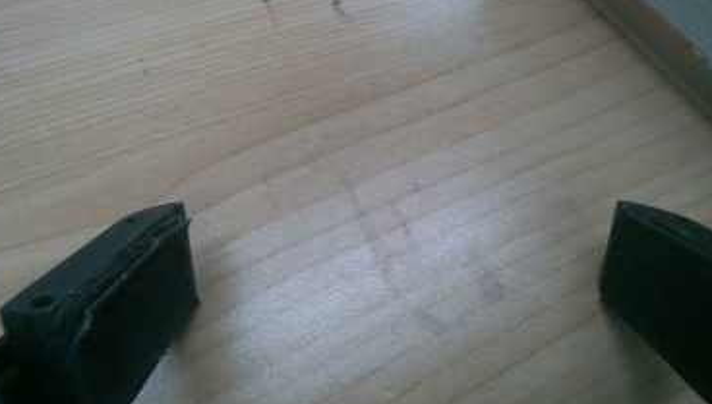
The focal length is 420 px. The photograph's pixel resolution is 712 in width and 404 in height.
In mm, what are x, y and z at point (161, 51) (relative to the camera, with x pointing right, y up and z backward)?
(-61, 47, -129)

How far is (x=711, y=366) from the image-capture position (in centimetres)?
6.5

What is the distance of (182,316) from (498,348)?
6.9 centimetres

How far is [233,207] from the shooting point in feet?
0.353

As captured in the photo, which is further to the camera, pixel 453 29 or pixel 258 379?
pixel 453 29

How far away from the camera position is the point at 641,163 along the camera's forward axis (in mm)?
112

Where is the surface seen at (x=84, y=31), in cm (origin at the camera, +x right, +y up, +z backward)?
(-8.8, 5.5, -13.3)

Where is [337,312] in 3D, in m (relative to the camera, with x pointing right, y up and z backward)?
(-0.004, -0.025, -0.097)

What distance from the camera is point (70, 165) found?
113 millimetres

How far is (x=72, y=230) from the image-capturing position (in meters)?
0.106

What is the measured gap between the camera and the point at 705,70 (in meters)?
0.111

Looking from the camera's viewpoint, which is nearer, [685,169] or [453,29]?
[685,169]

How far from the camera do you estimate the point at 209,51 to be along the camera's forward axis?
12.9cm

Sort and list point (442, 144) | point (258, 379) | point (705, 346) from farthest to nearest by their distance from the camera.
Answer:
point (442, 144)
point (258, 379)
point (705, 346)

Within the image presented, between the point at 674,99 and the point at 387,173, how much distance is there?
3.43 inches

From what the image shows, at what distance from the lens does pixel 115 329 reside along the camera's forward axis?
63mm

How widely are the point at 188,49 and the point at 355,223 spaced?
0.078 m

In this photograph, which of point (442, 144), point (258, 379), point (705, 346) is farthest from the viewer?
point (442, 144)

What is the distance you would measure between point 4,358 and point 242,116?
0.262ft

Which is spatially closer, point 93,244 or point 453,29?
point 93,244

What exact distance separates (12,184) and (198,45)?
64 millimetres

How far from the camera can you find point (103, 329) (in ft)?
0.199

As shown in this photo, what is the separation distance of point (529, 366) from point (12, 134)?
14.8cm
